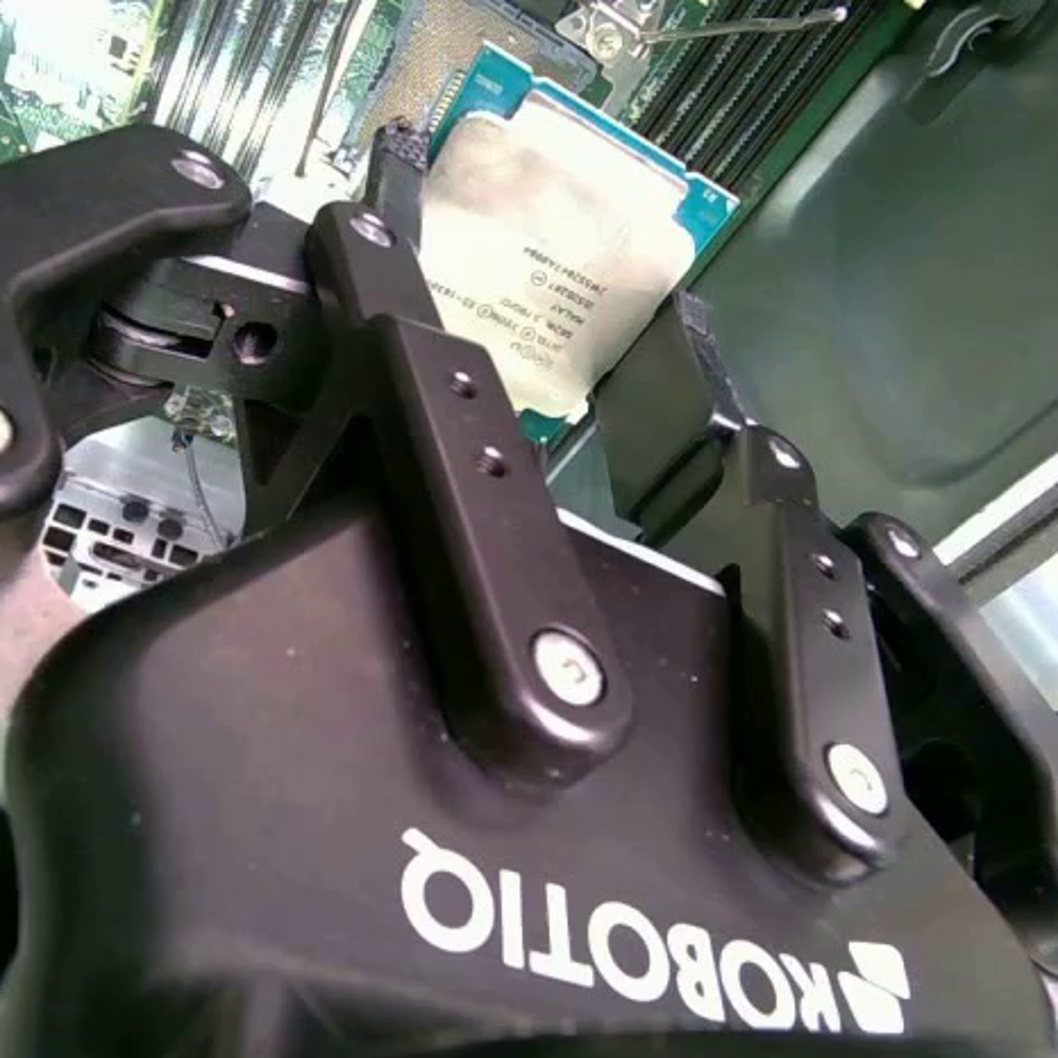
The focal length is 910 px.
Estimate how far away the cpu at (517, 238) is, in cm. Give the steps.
Physical size ~ 3.9 cm
Edge pixels: (429, 178), (643, 324)
Size in the image = sqrt((643 - 429)**2 + (324 - 178)**2) = 259 px
Distance from the camera = focal length * physical size / size in the image = 910 * 3.9 / 259 = 13.7 cm
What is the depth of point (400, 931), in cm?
5.1
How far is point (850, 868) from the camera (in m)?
0.066
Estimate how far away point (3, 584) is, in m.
0.065
